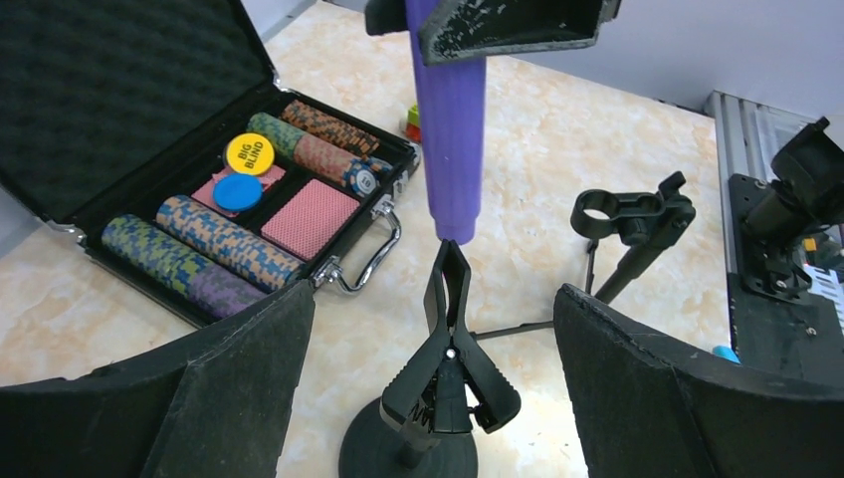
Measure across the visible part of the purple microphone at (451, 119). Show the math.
Real span ≈ 3.0 cm
Edge pixels: (421, 123), (483, 116)
Apparent span = √((483 - 421)² + (123 - 116)²) = 62 px
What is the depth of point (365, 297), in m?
0.429
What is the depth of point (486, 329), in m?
0.422
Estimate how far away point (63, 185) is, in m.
0.390
